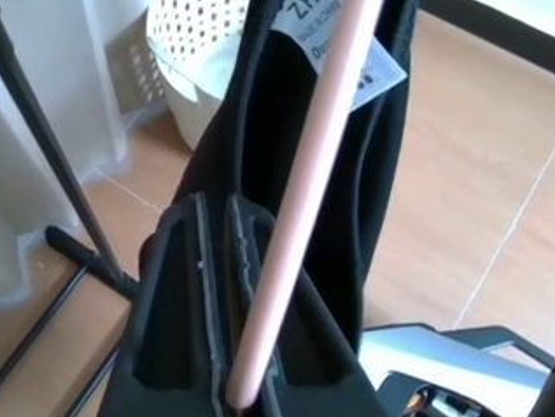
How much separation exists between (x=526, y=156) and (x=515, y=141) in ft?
0.150

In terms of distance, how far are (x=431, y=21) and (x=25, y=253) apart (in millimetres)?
1185

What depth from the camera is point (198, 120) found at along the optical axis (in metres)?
1.127

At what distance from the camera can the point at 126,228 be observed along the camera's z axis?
1250mm

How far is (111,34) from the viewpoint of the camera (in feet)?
3.279

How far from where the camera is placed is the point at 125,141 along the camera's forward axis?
1.270 m

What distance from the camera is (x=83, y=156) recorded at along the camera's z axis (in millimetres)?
1153

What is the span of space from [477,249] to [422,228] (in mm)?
118

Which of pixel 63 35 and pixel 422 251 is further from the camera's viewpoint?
pixel 422 251

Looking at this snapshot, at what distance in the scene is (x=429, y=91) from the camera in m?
1.493

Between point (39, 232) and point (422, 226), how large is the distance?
84.9 cm

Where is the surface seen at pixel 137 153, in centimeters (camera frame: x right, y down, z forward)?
(-34.0, -13.4, 133.9)

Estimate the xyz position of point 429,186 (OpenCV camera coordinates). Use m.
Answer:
(0.335, -0.047, 1.372)

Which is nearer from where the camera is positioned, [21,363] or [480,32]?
[21,363]

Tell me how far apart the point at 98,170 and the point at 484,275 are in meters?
0.868

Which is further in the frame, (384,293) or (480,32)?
(480,32)

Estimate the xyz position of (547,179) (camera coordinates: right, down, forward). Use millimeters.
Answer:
(590, -61, 1395)

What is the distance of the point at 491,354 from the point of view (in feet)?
3.123

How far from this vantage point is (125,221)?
1257mm

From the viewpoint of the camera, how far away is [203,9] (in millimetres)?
1261

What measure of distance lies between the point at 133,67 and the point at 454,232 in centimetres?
78.0

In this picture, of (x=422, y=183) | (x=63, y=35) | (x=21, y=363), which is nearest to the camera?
(x=63, y=35)

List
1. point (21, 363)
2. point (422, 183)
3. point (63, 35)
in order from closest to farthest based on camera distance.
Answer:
point (63, 35) < point (21, 363) < point (422, 183)
